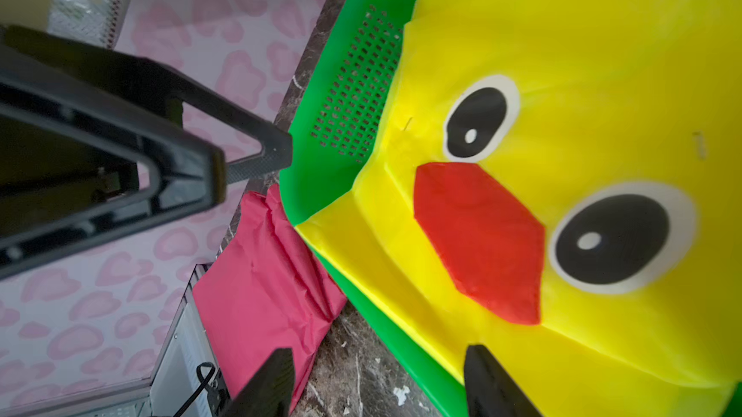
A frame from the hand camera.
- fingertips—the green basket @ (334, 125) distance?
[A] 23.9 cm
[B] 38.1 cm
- A
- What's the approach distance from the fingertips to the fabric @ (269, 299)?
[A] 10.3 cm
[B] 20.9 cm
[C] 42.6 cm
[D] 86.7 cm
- B
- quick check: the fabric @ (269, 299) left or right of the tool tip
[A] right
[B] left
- B
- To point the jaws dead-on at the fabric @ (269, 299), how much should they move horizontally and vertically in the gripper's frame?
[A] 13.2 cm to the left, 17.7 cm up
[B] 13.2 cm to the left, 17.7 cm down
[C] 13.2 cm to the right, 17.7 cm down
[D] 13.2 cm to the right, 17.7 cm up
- B
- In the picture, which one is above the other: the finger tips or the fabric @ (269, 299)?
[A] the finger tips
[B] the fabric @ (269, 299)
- B
